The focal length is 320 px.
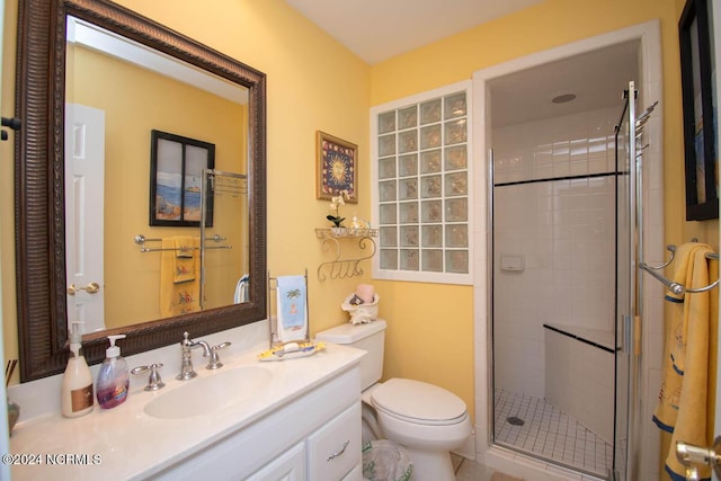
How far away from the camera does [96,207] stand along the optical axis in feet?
3.38

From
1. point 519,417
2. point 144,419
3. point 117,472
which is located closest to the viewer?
point 117,472

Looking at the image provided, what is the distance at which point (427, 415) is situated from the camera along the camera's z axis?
1.51 meters

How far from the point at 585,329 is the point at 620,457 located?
1116 millimetres

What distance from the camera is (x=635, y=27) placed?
1447 mm

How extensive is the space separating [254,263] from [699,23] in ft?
6.08

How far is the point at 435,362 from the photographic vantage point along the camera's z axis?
6.59 feet

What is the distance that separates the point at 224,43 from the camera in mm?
1364

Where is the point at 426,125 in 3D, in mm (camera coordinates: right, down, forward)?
(418, -729, 2051)

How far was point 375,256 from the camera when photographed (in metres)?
2.21

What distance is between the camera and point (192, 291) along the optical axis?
4.14 feet

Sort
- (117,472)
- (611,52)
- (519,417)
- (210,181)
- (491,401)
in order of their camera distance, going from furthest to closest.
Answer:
(519,417) > (491,401) > (611,52) > (210,181) > (117,472)

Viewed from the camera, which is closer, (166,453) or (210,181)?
(166,453)

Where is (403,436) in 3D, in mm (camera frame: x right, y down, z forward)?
(202, 914, 1507)

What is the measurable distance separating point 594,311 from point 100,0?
3.32m

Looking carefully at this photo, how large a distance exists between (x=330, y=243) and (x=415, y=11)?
4.38 ft

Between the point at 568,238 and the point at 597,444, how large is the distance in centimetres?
146

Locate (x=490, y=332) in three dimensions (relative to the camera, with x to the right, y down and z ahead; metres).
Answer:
(0.76, 0.54, 1.88)

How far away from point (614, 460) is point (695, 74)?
70.9 inches

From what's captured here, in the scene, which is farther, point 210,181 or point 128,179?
point 210,181

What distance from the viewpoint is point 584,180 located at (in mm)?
2592

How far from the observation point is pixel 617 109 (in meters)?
2.45

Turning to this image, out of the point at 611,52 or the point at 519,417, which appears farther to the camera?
the point at 519,417
